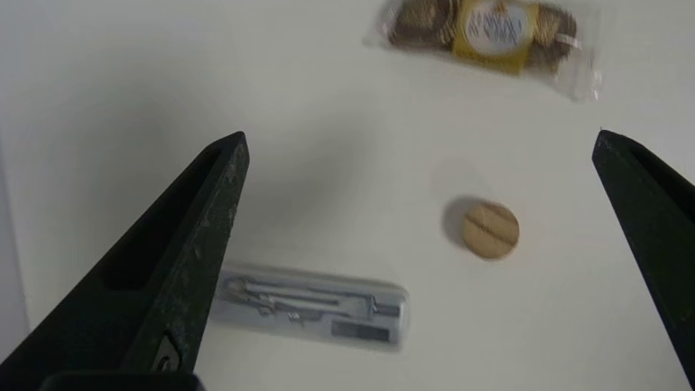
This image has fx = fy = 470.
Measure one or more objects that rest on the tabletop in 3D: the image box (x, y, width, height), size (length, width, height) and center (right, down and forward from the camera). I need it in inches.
- dark round object: [528, 4, 50, 66]; [1.2, 0.9, 1.2]; [4.7, -3.5, 10.3] in

